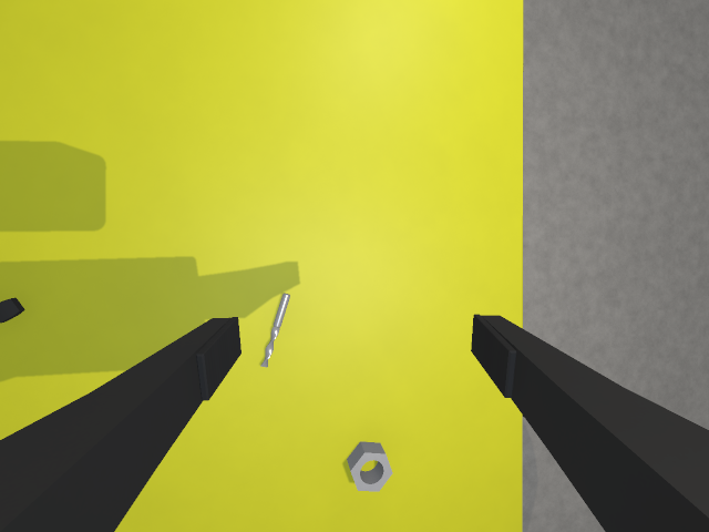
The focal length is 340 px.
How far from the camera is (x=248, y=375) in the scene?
0.329m

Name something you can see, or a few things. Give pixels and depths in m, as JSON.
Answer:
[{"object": "nut", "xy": [371, 476], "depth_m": 0.349}]

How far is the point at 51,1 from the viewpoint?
0.285 m

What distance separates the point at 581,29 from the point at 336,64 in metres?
1.752

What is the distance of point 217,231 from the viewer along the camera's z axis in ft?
1.044

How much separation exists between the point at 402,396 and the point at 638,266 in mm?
1793

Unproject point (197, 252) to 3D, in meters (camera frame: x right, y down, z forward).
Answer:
(-0.146, -0.013, 0.315)

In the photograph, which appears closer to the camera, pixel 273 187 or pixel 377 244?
pixel 273 187

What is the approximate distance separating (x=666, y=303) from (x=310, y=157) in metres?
2.053

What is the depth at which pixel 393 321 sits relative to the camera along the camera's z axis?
35.7cm

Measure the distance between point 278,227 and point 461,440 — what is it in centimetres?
30.7

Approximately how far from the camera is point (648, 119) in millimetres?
1578

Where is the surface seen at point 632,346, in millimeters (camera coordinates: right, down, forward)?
(1321, 382, 1606)

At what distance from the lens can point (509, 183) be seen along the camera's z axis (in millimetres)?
379

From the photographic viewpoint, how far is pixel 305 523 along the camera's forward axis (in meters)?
0.345

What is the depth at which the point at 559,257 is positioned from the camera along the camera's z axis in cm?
150.7

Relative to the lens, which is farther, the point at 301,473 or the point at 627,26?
the point at 627,26

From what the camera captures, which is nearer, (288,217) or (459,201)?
(288,217)
